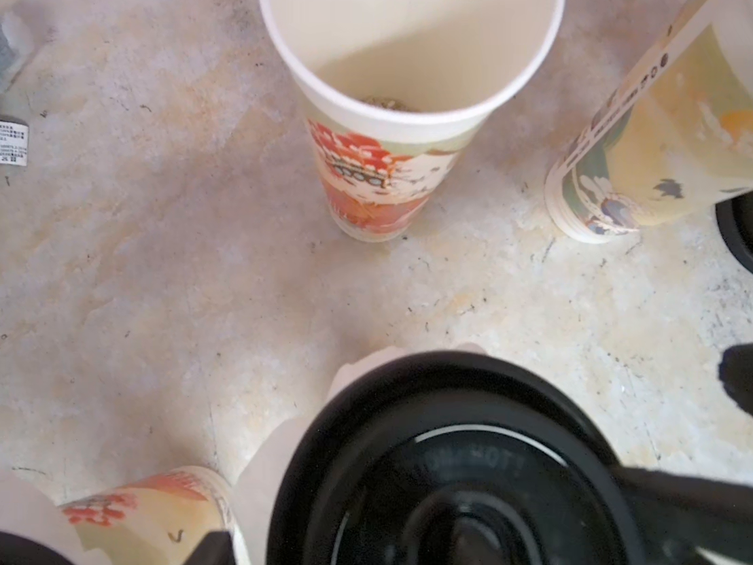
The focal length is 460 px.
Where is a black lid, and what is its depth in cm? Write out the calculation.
Pixel: (450, 438)
Edge pixels: (270, 531), (636, 528)
Apparent size = sqrt((636 - 270)**2 + (531 - 528)**2) = 366 px
True size ~ 7.5 cm
Depth = focal length * true size / apparent size = 460 * 7.5 / 366 = 9.4 cm
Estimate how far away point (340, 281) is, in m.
0.29
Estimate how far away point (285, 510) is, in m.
0.10
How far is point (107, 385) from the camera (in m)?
0.28
